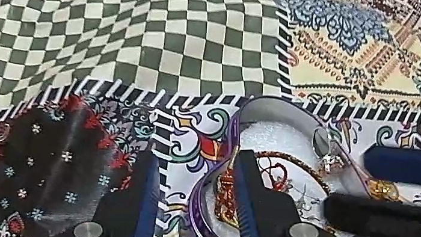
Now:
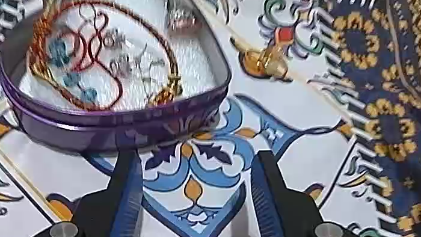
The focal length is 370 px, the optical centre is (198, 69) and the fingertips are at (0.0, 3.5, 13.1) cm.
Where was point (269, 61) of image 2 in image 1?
[384, 187]
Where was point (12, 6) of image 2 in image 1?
[164, 137]
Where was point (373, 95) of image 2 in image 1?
out of view
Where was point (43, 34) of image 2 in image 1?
[231, 186]
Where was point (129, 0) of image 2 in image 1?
[285, 143]
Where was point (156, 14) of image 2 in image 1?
[305, 153]
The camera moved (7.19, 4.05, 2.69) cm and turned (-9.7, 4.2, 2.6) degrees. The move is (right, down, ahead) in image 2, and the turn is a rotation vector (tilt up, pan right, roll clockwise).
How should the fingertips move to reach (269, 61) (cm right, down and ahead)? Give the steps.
Match in image 1: (384, 187)
Lens distortion: too large to triangulate
Depth ≈ 21.4 cm
Right of the camera = (x - centre x) · depth / focal length = (269 - 198) · 21.4 / 370 = 4.1 cm
Down from the camera = (y - centre y) · depth / focal length = (61 - 69) · 21.4 / 370 = -0.5 cm
Offset = (right, down, depth) - fingertips = (4.1, -0.5, 21.4) - (0.0, 3.5, 13.1) = (4.1, -4.0, 8.3) cm
Between the fingers? no
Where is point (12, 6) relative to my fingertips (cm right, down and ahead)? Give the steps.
Match in image 1: (164, 137)
Lens distortion: too large to triangulate
Depth ≈ 19.3 cm
Right of the camera ≈ -10.7 cm
Down from the camera ≈ -3.6 cm
Offset = (right, down, depth) - fingertips = (-10.7, -3.6, 19.3) - (0.0, 3.5, 13.1) = (-10.7, -7.1, 6.2) cm
Between the fingers? no
